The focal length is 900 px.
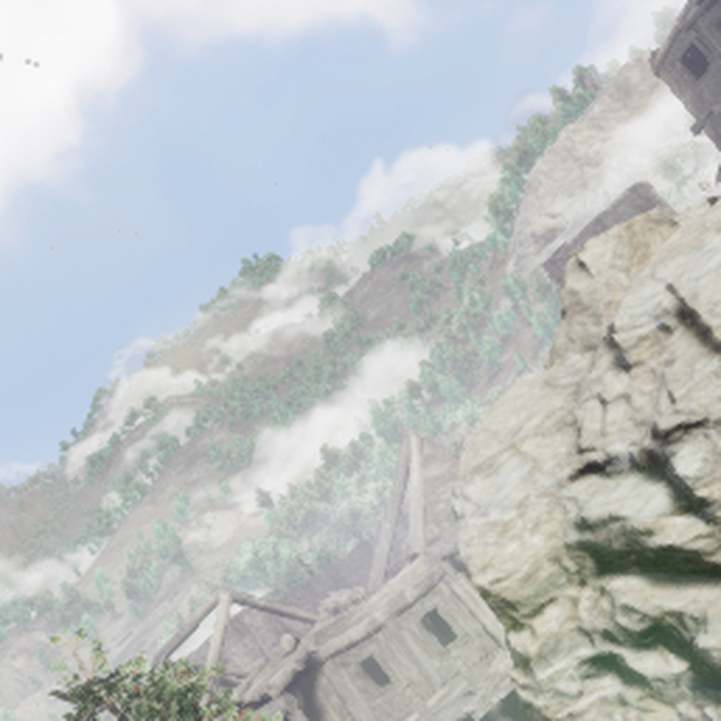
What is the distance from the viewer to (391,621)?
75.1ft

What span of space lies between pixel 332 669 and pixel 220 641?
6141mm

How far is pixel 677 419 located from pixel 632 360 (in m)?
1.02

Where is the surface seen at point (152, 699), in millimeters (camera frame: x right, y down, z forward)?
(-3320, 5436, 13563)

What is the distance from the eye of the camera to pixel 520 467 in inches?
297

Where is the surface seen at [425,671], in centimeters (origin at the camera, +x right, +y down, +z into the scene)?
(156, 803, 2248)

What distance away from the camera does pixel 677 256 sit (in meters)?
6.97

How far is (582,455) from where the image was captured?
701cm

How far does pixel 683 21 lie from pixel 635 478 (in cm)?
2925

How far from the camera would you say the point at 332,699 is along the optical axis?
23789 millimetres

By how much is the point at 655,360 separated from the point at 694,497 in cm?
124

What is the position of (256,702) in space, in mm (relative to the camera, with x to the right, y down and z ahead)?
(-2875, 9392, 23487)

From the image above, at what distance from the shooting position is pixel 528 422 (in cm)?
778

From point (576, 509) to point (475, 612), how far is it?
1566 centimetres

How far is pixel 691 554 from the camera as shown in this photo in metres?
5.88

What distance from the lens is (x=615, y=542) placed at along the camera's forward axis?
6451mm

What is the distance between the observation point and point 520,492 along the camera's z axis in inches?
290

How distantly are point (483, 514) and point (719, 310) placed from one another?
257cm
